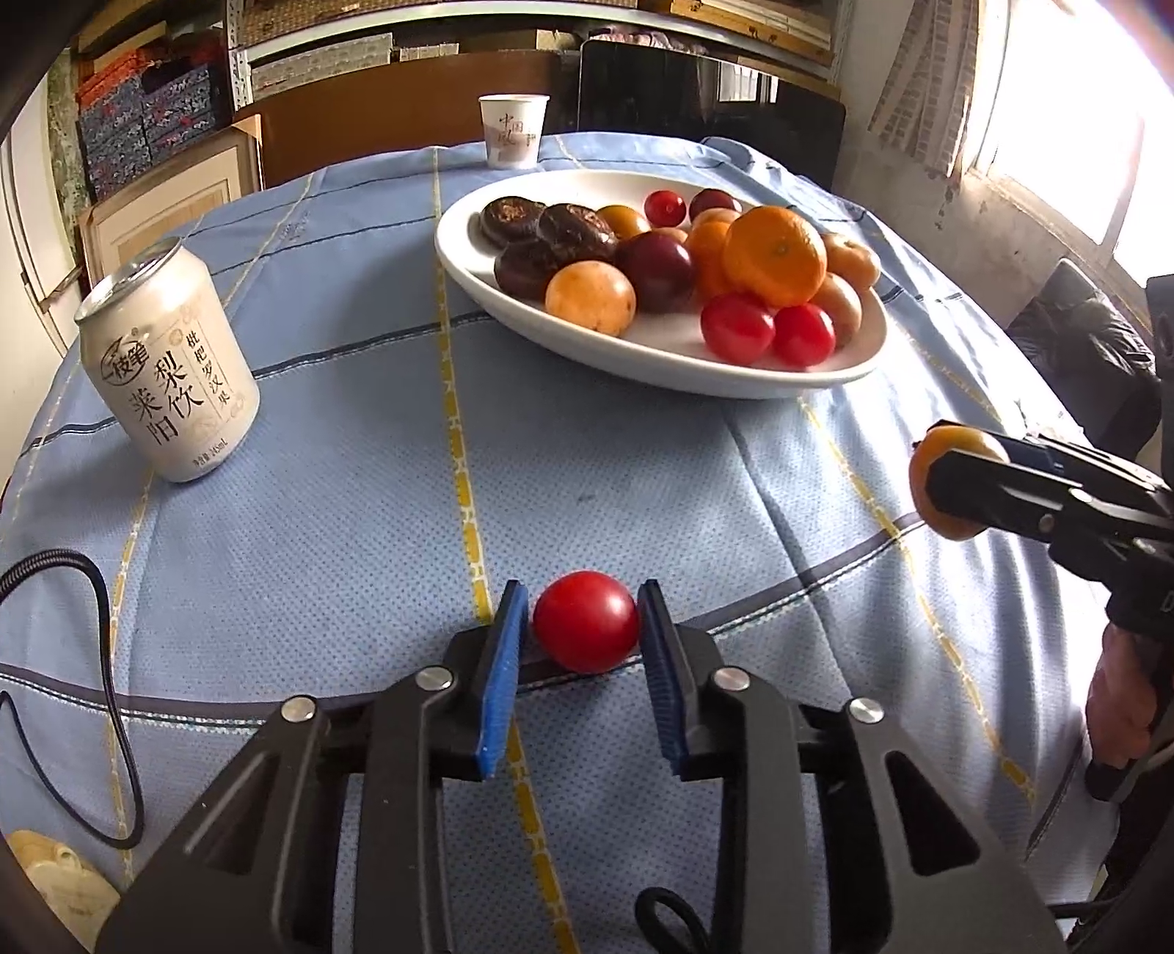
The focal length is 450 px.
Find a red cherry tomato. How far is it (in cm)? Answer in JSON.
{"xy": [585, 620], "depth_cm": 10.5}
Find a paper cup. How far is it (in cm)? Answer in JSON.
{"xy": [513, 131], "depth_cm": 34.9}
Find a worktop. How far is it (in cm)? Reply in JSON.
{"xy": [330, 514], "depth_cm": 14.1}
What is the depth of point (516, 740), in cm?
10.5
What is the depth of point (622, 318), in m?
0.17
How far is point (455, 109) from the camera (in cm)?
84.6
